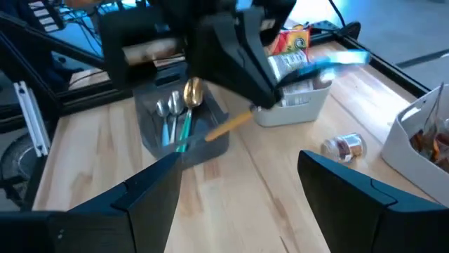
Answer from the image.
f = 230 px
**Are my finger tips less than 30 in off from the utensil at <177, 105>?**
yes

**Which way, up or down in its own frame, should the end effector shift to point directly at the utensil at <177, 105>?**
down

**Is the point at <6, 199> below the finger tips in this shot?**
yes

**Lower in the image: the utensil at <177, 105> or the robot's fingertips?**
the robot's fingertips

